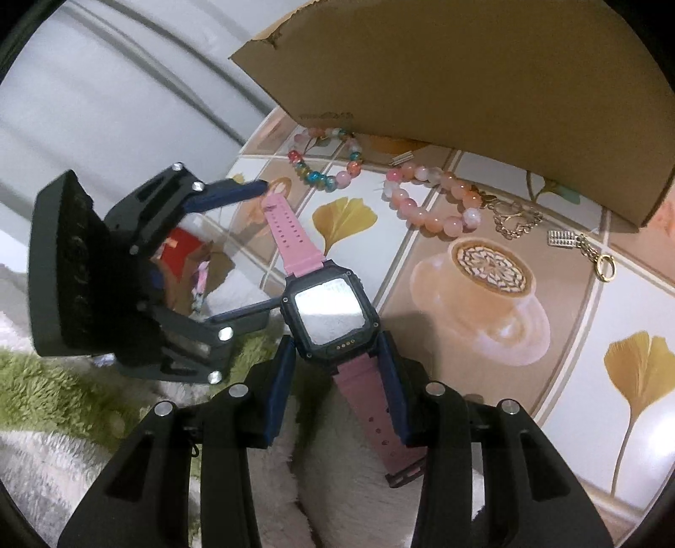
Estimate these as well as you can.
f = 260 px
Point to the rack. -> No rack visible.
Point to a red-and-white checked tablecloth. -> No red-and-white checked tablecloth visible.
Give the depth of the pink watch seen at (327, 312) relative to the camera. A rough figure will do. Spell it out. -> Eleven centimetres.
Is it the spot at pixel (484, 388) or the spot at pixel (311, 198) that's closer to the camera? -> The spot at pixel (484, 388).
